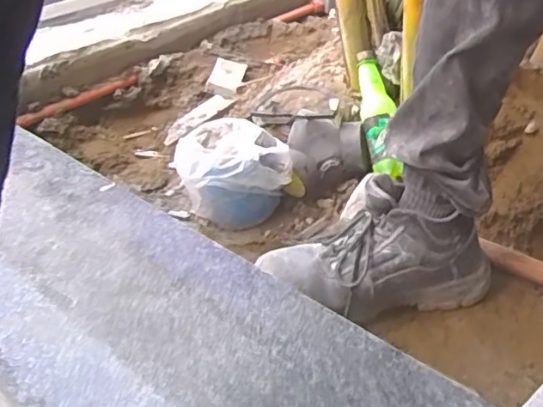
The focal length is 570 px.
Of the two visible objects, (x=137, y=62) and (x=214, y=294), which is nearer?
(x=214, y=294)

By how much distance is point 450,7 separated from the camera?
0.514m

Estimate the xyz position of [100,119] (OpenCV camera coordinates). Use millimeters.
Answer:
(-329, -168, 1159)

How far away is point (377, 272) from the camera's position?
644mm

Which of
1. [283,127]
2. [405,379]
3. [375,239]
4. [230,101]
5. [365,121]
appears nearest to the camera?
[405,379]

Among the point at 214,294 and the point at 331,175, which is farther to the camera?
the point at 331,175

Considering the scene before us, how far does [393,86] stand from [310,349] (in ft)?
1.705

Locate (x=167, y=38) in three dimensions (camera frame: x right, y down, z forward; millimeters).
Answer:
(-217, -354, 1225)

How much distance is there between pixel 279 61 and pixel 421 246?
2.670ft

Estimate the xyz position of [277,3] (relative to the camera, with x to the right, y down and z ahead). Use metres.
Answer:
(0.017, -0.515, 1.434)

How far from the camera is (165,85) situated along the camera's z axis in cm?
120.3

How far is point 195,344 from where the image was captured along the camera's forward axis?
48.5 centimetres

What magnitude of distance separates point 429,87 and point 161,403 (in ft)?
1.197

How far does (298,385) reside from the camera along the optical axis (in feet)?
1.458

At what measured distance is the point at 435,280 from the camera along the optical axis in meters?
0.665

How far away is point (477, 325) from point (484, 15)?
36.7 centimetres

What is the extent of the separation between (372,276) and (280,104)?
0.412 m

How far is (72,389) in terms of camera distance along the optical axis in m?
0.462

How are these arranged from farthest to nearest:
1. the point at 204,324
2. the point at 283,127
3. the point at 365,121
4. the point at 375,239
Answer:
1. the point at 283,127
2. the point at 365,121
3. the point at 375,239
4. the point at 204,324

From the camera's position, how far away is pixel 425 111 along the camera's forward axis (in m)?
0.574

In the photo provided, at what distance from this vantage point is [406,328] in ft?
2.202

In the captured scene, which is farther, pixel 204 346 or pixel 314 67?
pixel 314 67

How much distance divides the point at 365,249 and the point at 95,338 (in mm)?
292
